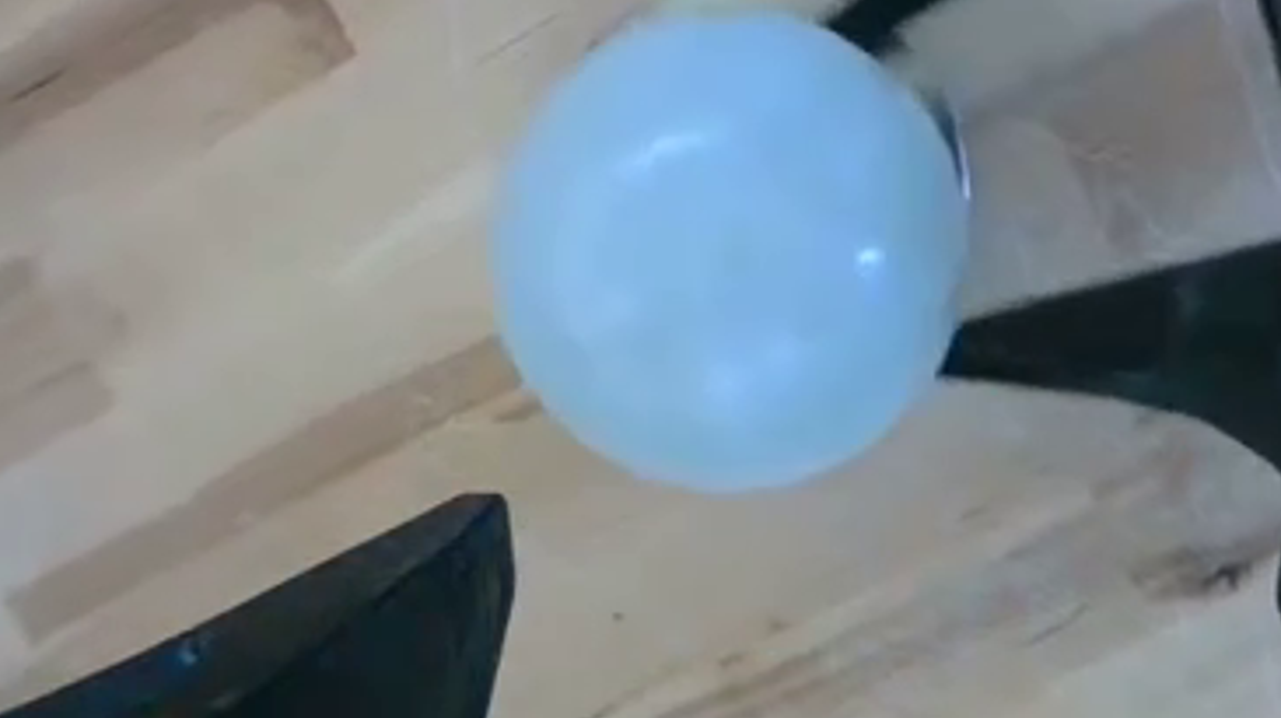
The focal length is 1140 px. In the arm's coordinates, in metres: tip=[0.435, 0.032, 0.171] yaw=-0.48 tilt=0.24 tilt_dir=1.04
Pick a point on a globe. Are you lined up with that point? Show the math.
Globe: pixel (729, 243)
Where the gripper would land: (799, 362)
Gap right in the picture: about -0.013 m
Gap up in the picture: about 0.029 m
Picture right, in the arm's axes = (cos(yaw), sin(yaw)) = (cos(-0.48), sin(-0.48)) = (0.887, -0.462)
Picture up, in the arm's axes = (-sin(yaw), cos(yaw)) = (0.462, 0.887)
Move = gap right * picture right + gap up * picture up = -0.013 * (0.887, -0.462) + 0.029 * (0.462, 0.887) = (0.002, 0.032) m
Target = tip + move = (0.435, 0.032) + (0.002, 0.032) = (0.437, 0.064) m
Distance to move = sqrt(0.002^2 + 0.032^2) = 0.032 m
Lined up (within 0.02 m)? 0.032 >= 0.02, so no
